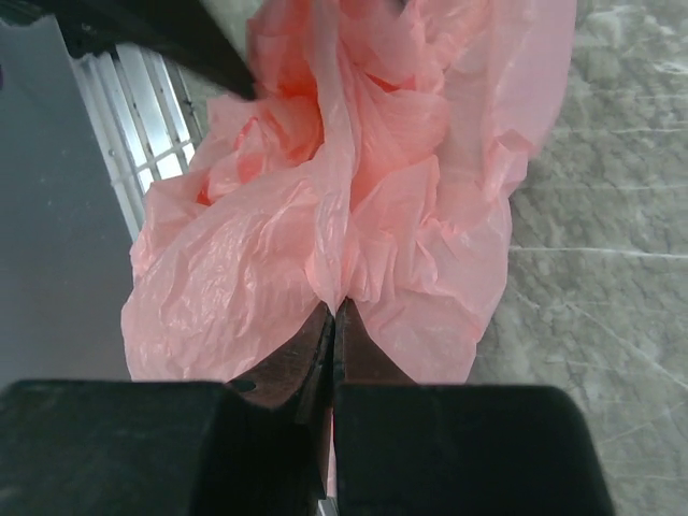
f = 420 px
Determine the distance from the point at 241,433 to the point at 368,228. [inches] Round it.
4
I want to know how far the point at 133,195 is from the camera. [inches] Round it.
14
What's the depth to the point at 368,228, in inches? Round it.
6
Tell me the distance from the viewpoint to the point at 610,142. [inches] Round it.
10
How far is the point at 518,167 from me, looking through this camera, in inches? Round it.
6
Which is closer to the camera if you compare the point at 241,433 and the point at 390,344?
point at 241,433
